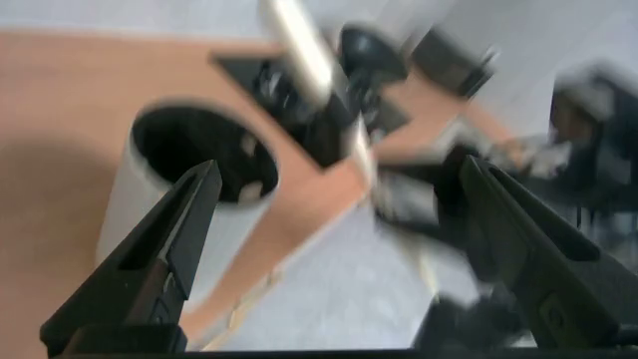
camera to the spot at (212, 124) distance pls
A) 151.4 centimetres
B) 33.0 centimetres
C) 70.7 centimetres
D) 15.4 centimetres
B
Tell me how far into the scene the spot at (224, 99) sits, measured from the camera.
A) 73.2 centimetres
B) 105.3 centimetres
A
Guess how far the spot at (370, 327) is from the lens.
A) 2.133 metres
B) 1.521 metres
B
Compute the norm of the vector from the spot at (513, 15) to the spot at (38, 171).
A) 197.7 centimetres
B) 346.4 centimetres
A
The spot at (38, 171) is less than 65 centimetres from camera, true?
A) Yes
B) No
A
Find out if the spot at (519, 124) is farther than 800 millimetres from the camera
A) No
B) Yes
B
